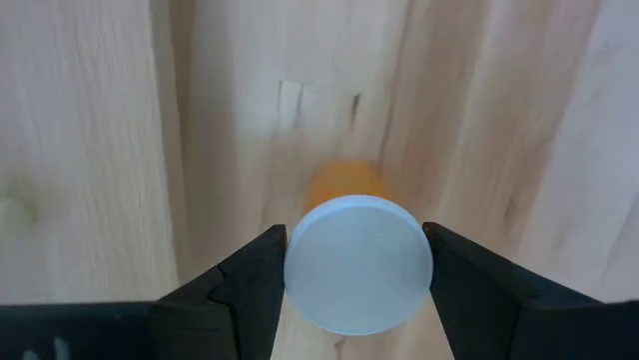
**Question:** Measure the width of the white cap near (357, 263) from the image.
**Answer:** 4.2 centimetres.

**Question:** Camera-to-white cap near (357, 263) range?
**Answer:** 9.2 centimetres.

